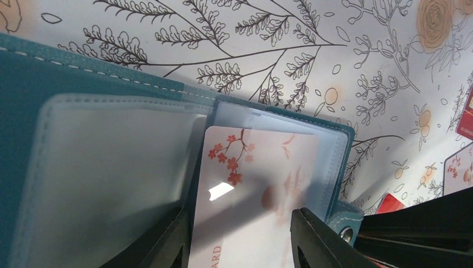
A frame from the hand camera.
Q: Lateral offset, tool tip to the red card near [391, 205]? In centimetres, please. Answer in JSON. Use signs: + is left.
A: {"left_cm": -10.8}
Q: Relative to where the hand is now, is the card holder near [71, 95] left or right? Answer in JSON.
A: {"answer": "left"}
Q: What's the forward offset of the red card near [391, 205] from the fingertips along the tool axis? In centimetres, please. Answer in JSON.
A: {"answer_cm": 6.3}
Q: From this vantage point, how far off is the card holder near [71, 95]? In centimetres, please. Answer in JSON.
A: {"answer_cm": 7.4}
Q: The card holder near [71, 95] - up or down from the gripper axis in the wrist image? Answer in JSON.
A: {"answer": "up"}
